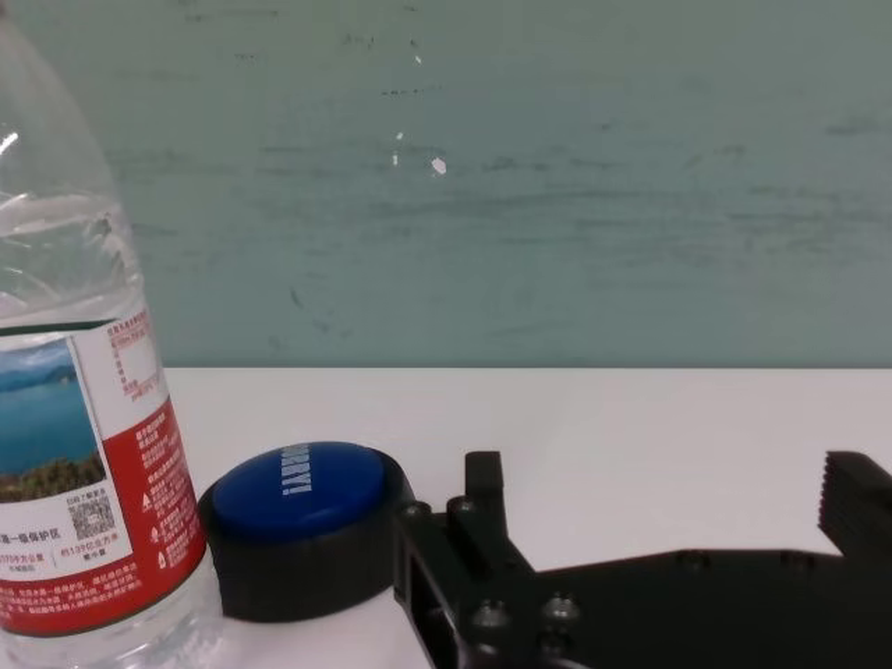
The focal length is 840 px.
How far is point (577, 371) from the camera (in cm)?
49.4
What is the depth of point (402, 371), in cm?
52.5
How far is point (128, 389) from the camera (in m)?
0.235
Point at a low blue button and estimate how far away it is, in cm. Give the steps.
Position in the image: (301, 491)
Edges: (213, 506), (384, 477)
Span in the image = √((384 - 213)² + (506 - 477)²) = 173 px
Actual span ≈ 6.2 cm
Depth = focal length × actual span / span in the image = 840 × 6.2 / 173 = 30.1 cm
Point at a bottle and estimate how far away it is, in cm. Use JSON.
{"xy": [109, 584], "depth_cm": 23.7}
